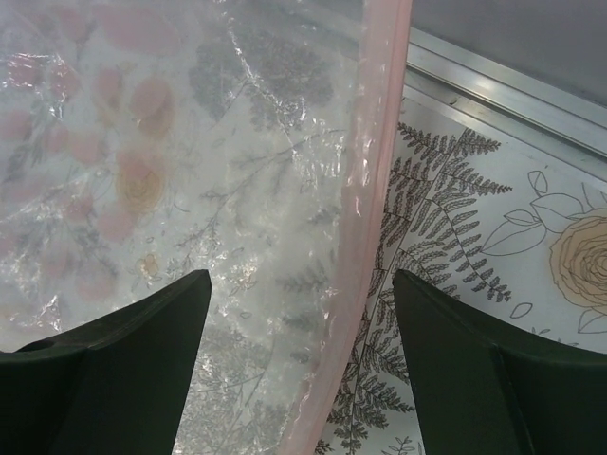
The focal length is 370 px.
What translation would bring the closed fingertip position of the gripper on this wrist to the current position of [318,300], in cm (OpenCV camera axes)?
(0.8, 1.5, 3.3)

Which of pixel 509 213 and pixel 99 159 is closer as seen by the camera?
pixel 509 213

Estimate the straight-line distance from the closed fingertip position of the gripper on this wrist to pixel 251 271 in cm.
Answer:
5.4

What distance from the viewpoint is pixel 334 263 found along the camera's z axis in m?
0.180

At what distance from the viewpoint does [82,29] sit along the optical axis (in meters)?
0.252

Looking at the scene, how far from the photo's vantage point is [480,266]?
156 mm

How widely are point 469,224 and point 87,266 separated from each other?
22.8cm

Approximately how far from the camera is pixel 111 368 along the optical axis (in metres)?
0.075

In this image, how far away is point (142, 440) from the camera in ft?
0.297

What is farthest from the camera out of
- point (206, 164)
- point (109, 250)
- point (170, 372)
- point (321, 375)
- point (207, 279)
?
point (109, 250)

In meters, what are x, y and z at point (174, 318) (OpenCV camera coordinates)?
(-0.039, 0.026, 0.111)

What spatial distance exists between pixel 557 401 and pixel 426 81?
148 millimetres

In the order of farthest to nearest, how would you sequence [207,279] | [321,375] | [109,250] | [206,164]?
[109,250], [206,164], [321,375], [207,279]

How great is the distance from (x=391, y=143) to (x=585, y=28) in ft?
0.276

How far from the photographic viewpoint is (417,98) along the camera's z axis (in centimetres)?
16.9

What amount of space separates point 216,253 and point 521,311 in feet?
0.485

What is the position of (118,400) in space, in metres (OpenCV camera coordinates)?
(-0.039, 0.036, 0.078)

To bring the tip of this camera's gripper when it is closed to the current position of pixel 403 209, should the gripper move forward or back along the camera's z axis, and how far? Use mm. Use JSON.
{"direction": "forward", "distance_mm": 20}

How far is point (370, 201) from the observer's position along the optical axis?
0.175m

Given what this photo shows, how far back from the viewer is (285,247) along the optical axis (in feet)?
0.622

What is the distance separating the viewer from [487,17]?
0.516ft

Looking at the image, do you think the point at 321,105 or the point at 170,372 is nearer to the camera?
the point at 170,372

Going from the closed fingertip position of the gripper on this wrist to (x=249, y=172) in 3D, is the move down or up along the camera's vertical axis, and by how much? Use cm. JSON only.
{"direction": "up", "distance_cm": 5.1}

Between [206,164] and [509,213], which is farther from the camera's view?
[206,164]

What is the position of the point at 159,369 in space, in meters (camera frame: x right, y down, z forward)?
(-0.039, 0.037, 0.100)

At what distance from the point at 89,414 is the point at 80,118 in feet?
0.785

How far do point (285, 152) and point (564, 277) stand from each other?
0.135 metres
